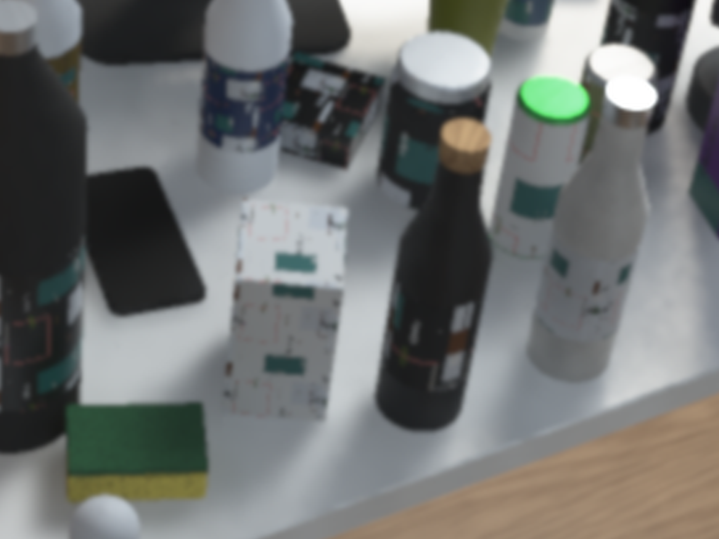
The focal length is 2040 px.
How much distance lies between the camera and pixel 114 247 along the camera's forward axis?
1.437 meters

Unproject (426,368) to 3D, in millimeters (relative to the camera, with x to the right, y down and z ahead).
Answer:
(43, 63, 1309)

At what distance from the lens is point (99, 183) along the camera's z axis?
1.483 meters

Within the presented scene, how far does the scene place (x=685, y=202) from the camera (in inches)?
61.07

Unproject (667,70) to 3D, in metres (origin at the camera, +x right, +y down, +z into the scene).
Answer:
(0.238, -0.154, 1.562)

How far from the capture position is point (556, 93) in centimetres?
141.3

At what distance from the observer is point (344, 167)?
60.37 inches

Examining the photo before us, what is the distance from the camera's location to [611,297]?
1347mm

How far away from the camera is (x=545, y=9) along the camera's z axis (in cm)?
166.3

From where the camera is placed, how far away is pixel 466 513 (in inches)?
96.69

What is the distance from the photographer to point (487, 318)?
4.710 feet

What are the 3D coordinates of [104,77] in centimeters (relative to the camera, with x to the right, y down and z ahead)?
(-19.8, -14.9, 158.5)
